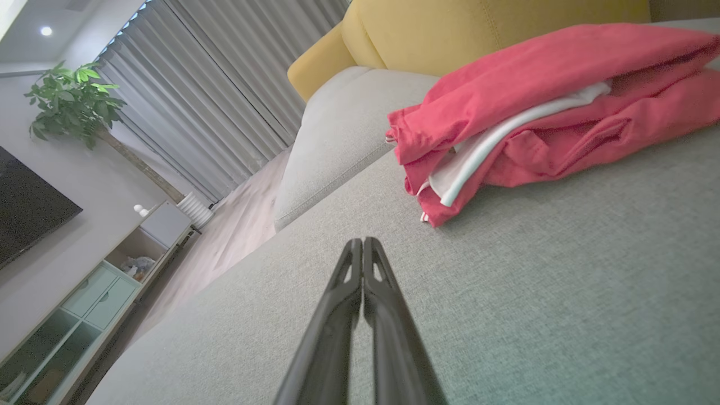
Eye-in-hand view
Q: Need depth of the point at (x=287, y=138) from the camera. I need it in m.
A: 3.58
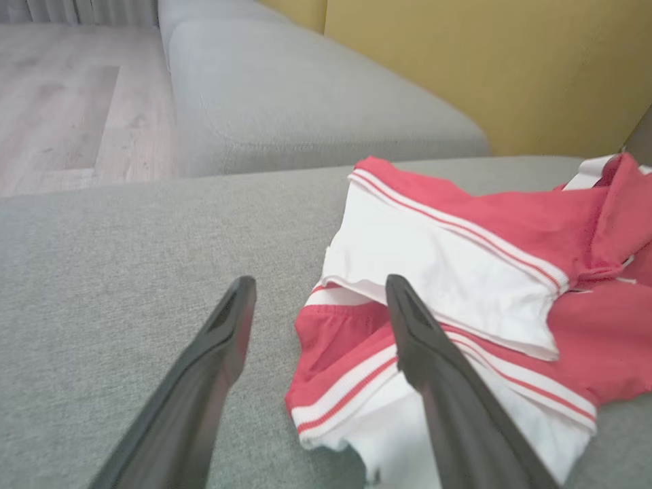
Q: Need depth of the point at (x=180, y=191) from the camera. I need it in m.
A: 0.29
